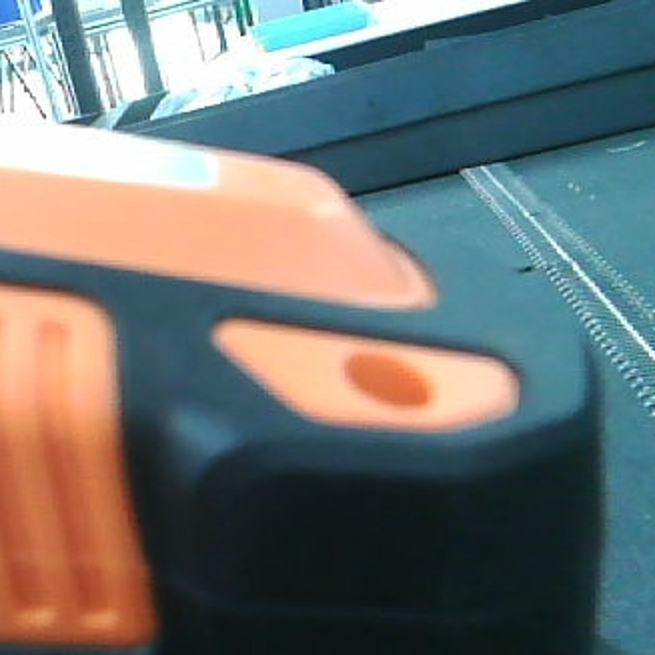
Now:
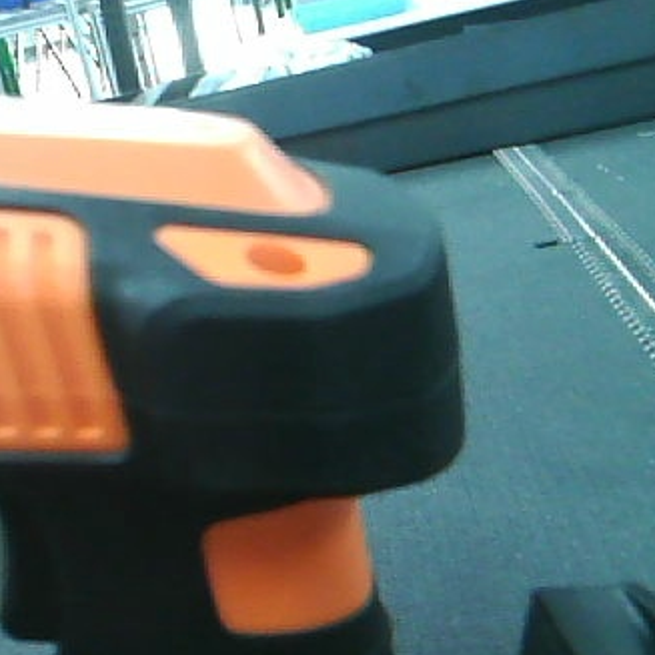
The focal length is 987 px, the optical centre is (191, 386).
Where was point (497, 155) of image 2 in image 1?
[464, 175]
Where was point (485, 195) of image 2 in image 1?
[453, 217]
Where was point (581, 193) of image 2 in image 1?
[553, 214]
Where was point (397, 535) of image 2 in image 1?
hidden
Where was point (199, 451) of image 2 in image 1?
moved
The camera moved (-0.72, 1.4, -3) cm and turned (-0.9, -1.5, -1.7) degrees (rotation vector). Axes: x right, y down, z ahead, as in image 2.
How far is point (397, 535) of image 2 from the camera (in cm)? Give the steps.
Match in image 1: hidden, so can't triangulate
Depth ~ 31.7 cm
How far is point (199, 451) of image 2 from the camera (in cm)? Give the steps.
Match in image 1: it moved, so can't triangulate
Depth ~ 9.3 cm
